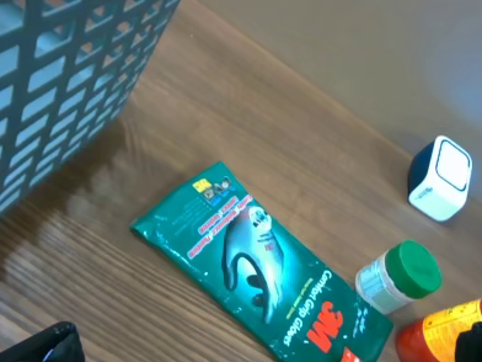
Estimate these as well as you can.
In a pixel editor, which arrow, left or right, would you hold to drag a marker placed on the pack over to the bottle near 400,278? right
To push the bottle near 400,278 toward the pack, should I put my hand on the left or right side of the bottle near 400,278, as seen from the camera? right
